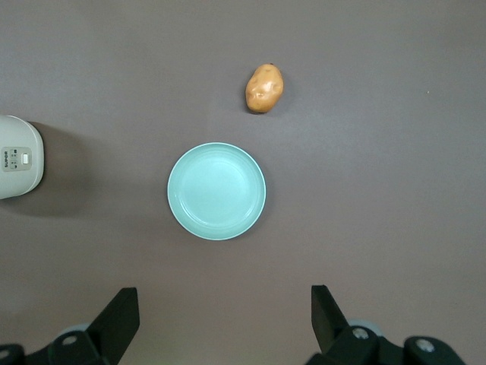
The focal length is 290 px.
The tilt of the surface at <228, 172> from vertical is 89 degrees.
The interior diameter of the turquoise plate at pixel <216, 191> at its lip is 18.4 cm.
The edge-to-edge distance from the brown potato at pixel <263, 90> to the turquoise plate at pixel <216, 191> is 7.7 cm.
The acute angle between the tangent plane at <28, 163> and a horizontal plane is 88 degrees.
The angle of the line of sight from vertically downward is 6 degrees.
